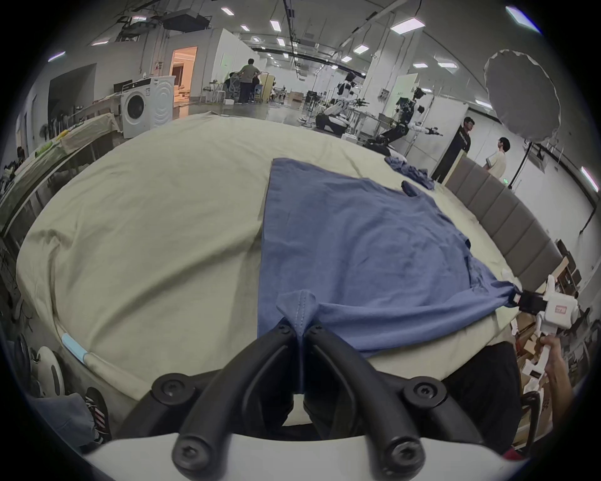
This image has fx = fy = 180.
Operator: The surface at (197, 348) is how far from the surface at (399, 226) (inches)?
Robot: 15.6
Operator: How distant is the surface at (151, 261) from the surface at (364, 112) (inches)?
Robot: 166.7
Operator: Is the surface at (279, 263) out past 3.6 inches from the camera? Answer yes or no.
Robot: Yes
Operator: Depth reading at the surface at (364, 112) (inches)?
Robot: 117.0
